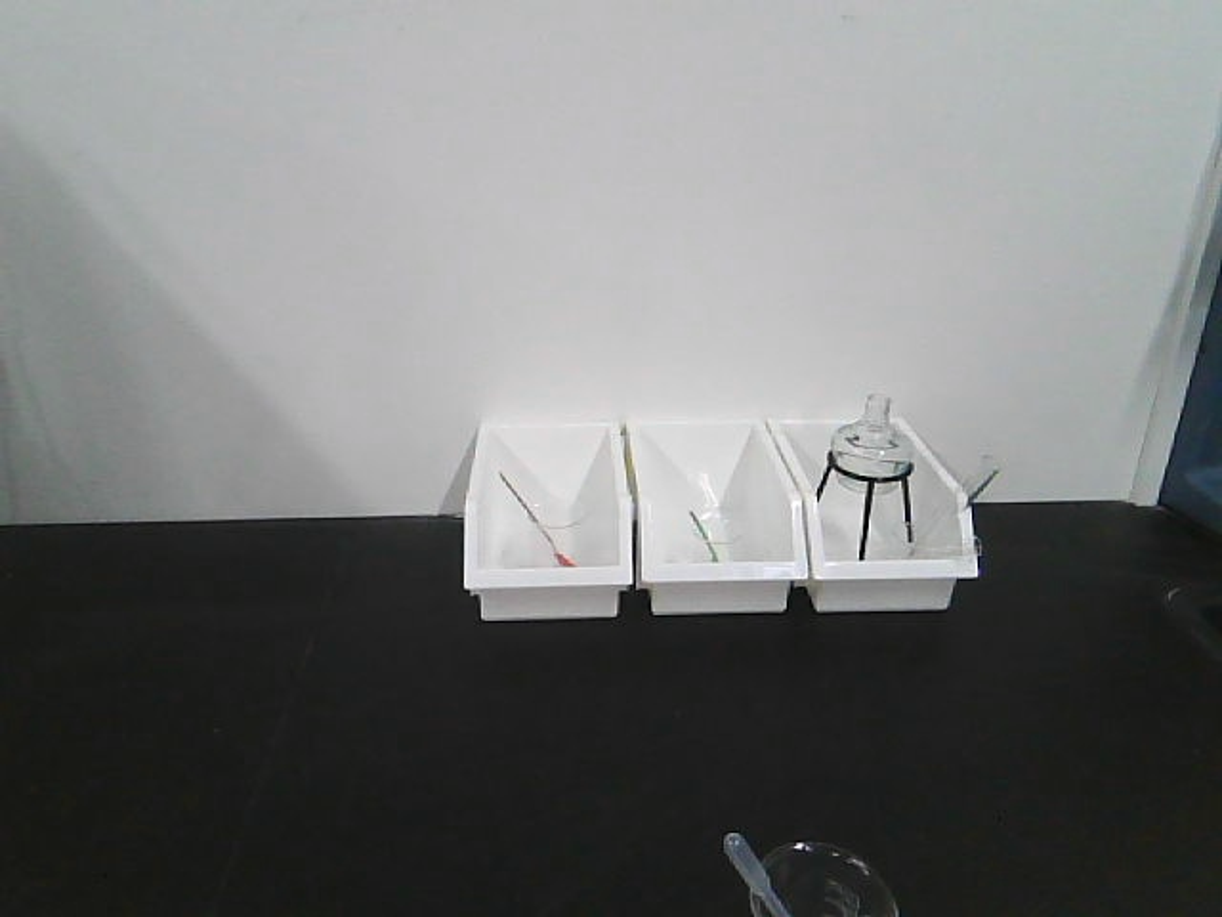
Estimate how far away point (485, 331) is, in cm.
99.2
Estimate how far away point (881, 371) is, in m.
1.03
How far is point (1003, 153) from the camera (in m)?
0.95
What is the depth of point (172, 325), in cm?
98.2
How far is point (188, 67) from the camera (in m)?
0.87
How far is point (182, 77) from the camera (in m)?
0.88
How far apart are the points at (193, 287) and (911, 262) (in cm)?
74.7
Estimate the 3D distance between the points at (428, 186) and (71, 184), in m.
0.34
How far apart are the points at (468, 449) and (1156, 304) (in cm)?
76.7
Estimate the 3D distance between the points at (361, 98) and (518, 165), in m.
0.16
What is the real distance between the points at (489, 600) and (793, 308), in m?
0.44
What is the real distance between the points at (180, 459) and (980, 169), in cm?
91.0
